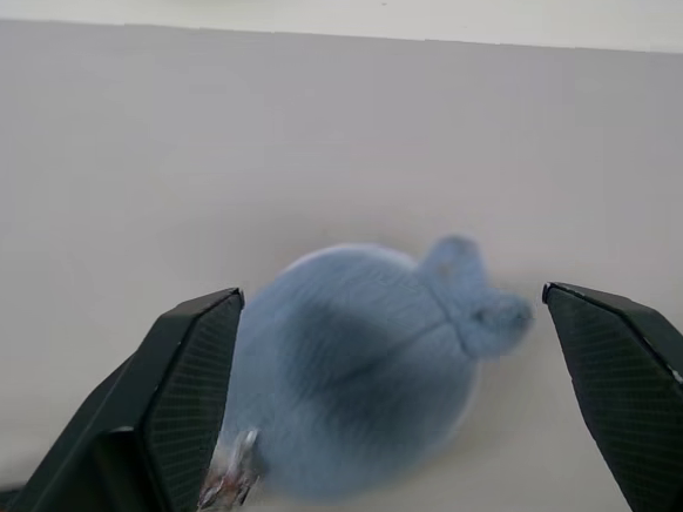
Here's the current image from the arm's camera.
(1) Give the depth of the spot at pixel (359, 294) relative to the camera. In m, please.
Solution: 0.114 meters
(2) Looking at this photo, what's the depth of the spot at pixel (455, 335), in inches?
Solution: 5.0 inches
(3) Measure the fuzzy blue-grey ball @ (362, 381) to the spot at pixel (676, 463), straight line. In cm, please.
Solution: 7.0 centimeters
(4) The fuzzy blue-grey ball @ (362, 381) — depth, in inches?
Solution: 4.7 inches
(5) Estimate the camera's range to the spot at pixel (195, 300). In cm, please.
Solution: 9.2 centimeters
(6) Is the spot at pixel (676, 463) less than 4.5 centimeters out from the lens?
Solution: nope
